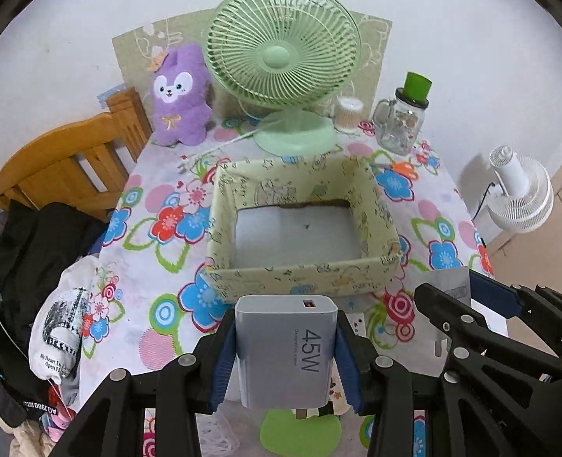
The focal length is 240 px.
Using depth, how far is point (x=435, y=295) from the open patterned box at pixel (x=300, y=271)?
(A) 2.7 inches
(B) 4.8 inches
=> B
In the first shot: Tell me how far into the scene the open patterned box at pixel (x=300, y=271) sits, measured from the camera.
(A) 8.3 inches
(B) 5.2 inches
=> A
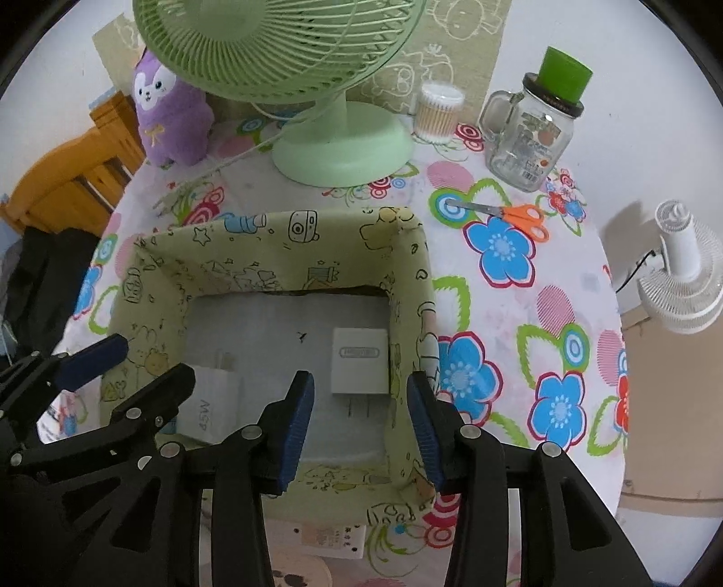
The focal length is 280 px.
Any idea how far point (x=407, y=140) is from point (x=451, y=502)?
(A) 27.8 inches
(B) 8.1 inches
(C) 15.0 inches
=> C
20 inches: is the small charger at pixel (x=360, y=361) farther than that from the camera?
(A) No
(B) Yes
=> A
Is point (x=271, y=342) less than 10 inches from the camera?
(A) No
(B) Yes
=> B
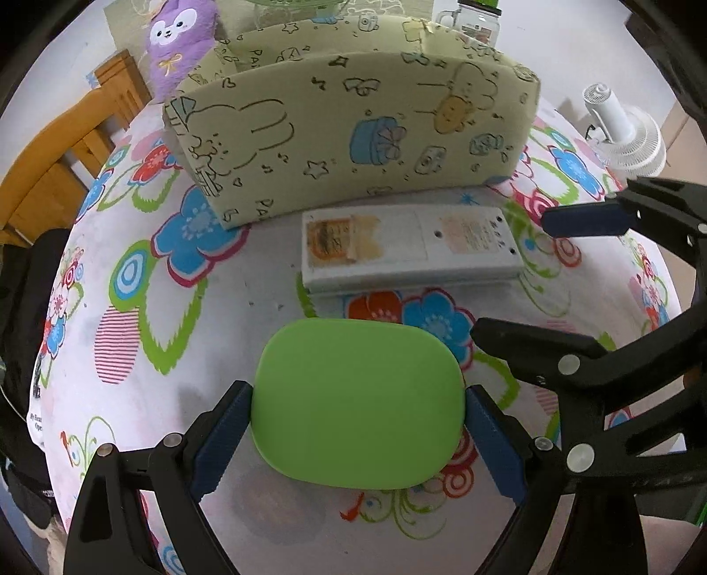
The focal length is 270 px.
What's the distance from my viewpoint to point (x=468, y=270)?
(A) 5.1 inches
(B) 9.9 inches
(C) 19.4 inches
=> A
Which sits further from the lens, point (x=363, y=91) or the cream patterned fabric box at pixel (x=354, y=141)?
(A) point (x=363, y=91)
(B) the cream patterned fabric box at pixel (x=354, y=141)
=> B
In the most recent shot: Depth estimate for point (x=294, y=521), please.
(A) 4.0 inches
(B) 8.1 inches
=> A
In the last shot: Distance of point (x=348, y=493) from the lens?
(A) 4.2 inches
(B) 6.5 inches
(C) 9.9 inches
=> A
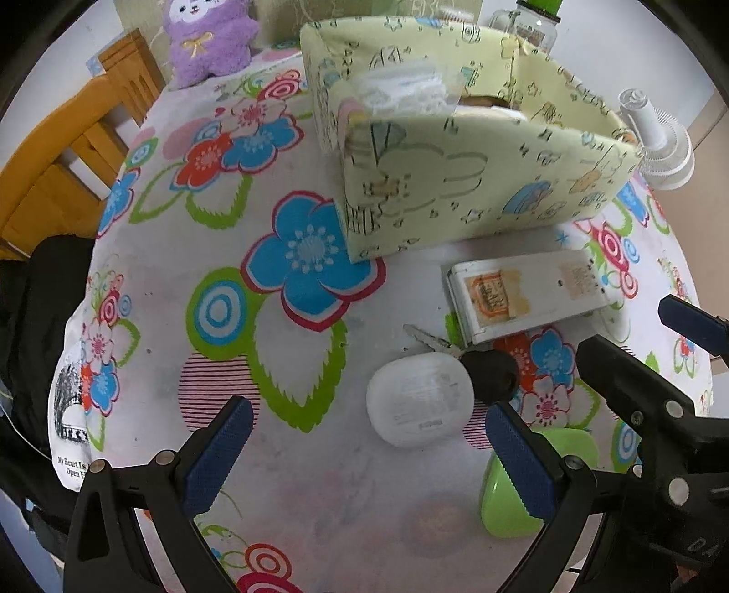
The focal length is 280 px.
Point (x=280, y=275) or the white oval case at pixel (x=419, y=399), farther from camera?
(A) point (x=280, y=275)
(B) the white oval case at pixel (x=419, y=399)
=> A
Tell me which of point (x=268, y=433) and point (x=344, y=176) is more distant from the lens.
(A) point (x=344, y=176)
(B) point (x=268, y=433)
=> B
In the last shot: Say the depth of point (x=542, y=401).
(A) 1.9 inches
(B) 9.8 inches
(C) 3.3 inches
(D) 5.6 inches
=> D
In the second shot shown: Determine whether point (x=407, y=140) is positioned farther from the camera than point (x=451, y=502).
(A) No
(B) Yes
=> B
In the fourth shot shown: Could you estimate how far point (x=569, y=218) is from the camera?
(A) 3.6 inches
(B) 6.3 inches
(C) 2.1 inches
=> B
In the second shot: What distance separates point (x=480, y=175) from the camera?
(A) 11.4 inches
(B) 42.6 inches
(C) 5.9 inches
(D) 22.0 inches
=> A
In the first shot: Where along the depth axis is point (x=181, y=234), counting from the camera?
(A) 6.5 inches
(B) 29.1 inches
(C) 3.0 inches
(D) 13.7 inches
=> D
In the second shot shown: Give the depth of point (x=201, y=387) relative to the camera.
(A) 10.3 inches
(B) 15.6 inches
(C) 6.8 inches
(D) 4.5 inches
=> C
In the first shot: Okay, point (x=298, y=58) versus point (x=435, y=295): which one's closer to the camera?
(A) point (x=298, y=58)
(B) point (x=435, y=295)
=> B
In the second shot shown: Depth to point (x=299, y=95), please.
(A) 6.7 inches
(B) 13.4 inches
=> A
